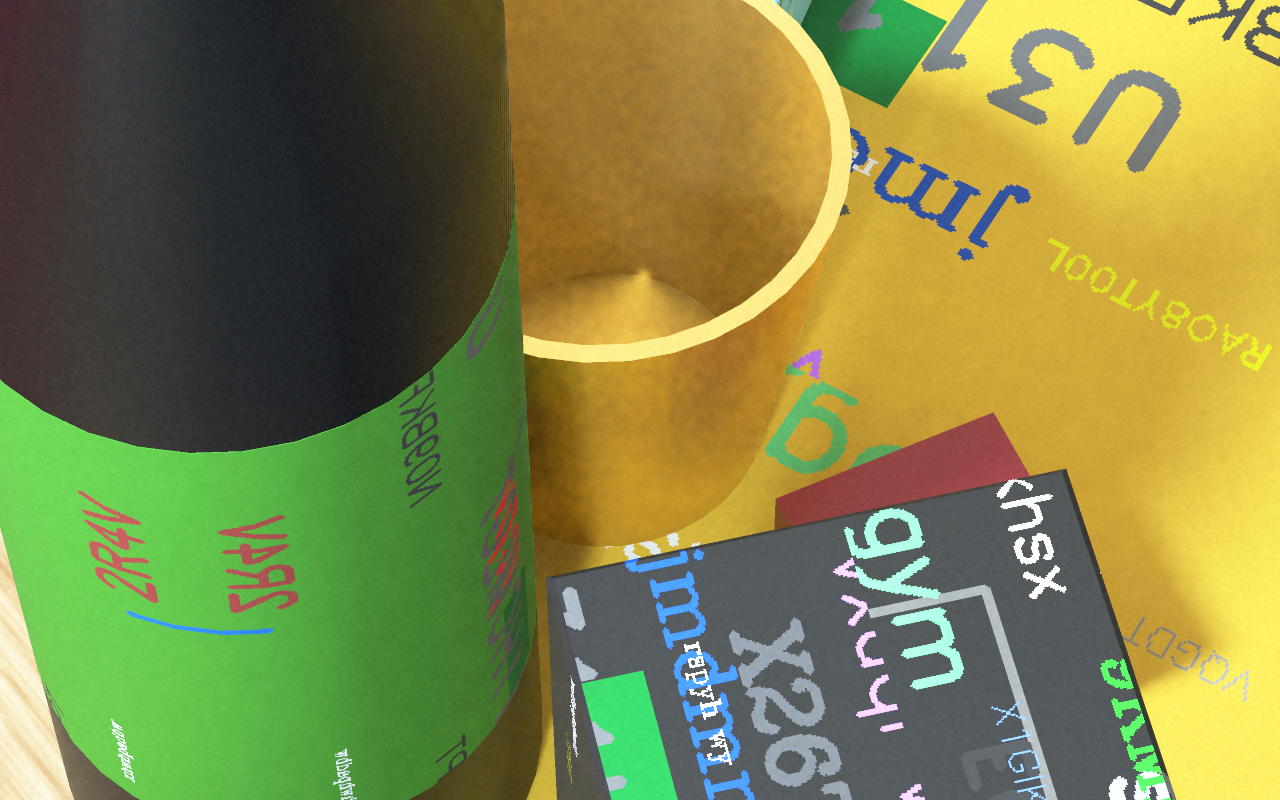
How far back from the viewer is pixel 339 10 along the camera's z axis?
1.647ft

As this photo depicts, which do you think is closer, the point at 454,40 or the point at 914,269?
the point at 454,40

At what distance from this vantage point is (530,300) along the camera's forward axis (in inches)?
28.81

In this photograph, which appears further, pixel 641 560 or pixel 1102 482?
pixel 1102 482

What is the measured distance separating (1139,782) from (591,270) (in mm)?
279

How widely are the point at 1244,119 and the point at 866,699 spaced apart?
30.3 centimetres

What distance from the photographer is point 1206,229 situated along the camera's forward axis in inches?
29.26

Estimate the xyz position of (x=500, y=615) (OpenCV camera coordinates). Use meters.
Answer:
(-0.020, 0.031, 0.626)

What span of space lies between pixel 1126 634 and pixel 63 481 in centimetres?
20.9

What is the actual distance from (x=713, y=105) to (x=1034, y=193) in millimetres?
77

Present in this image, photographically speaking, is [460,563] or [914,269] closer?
[460,563]

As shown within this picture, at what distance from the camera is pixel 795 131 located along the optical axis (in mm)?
680

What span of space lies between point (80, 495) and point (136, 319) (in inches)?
2.00

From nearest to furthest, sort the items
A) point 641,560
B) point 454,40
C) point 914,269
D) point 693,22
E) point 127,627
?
point 641,560 → point 454,40 → point 127,627 → point 693,22 → point 914,269

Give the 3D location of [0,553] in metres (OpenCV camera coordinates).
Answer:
(-0.104, 0.025, 0.710)

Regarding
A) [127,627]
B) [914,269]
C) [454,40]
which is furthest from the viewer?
[914,269]

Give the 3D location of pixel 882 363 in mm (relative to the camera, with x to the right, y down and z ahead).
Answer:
(41, -6, 730)

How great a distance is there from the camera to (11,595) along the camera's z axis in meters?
0.706

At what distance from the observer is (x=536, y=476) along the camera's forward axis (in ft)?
2.257

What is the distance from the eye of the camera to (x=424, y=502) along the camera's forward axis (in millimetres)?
576

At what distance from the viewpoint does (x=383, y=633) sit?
1.959 ft

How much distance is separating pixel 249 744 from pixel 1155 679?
0.161 meters

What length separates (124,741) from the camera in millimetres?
627
